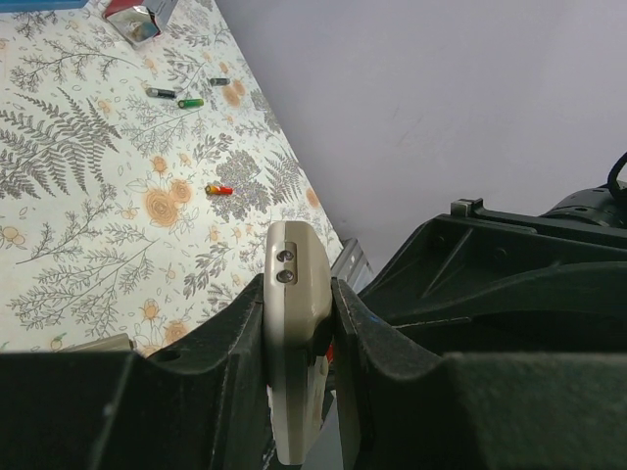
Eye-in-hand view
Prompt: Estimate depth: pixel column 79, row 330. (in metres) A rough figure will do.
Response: 0.31 m

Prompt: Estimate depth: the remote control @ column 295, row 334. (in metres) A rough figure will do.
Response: 0.11 m

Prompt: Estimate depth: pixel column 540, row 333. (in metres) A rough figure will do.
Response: 0.17 m

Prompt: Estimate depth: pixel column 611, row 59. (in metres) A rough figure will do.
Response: 0.56 m

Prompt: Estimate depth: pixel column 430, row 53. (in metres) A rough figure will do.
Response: 0.64 m

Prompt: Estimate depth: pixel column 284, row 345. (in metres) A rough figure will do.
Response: 0.11 m

